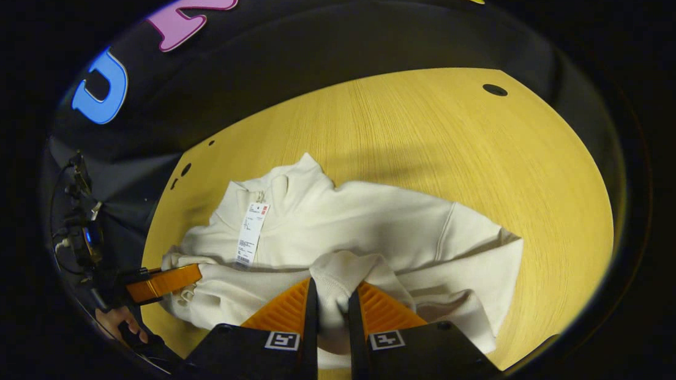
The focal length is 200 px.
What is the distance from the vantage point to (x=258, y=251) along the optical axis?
22.9 centimetres

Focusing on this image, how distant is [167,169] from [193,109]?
0.311 meters

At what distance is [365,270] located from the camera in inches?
4.94

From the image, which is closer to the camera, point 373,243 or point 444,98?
point 373,243

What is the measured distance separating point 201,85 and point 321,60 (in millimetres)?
295

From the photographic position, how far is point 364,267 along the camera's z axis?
0.127m

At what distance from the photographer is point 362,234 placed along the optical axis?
0.197m

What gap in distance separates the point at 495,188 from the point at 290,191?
0.262 meters

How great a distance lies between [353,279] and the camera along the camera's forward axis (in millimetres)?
120

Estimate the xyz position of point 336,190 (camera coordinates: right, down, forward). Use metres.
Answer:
(-0.002, 0.001, 0.229)

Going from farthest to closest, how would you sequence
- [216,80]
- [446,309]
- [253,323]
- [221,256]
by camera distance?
[216,80] > [221,256] > [446,309] > [253,323]

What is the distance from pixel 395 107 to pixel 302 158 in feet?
0.625

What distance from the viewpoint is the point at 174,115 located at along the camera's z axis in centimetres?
37.4

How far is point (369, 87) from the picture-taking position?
37.2 centimetres

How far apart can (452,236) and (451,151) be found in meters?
0.133

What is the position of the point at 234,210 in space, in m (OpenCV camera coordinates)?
(-0.162, 0.036, 0.276)

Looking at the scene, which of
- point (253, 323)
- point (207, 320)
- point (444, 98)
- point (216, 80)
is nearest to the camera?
point (253, 323)

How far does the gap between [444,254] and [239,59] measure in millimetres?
512

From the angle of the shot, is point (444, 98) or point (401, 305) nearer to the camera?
point (401, 305)

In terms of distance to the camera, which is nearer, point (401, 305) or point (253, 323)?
point (253, 323)

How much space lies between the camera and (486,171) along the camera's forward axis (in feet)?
0.626

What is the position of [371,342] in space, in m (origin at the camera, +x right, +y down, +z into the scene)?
(0.014, 0.069, 0.055)

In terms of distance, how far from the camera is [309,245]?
212 millimetres
